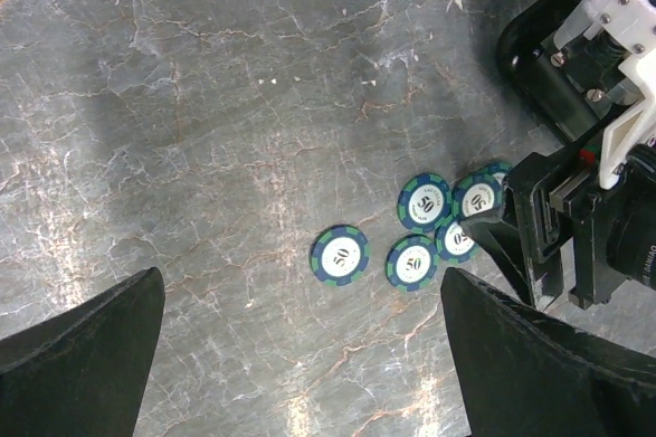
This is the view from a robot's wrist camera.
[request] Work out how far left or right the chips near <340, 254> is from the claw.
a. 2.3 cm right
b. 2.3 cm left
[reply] a
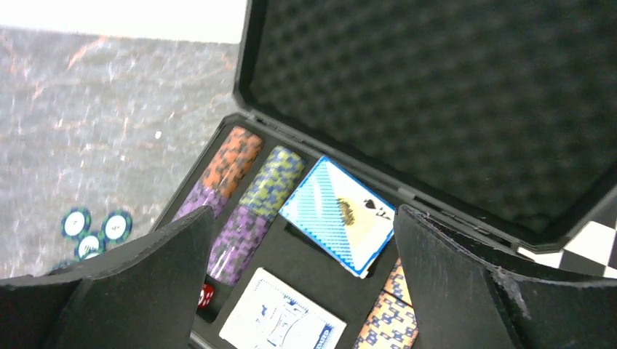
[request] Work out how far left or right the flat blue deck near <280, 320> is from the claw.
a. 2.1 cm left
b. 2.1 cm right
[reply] a
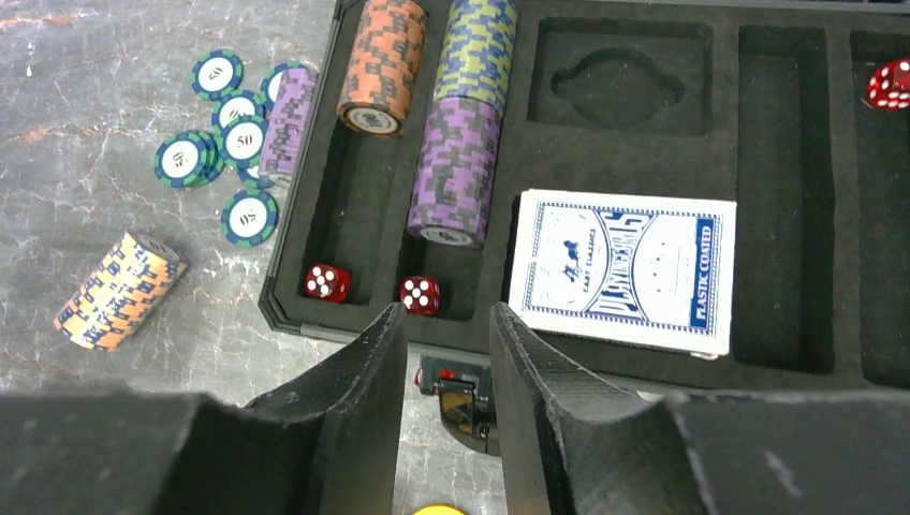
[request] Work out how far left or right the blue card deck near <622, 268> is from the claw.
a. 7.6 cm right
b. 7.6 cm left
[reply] a
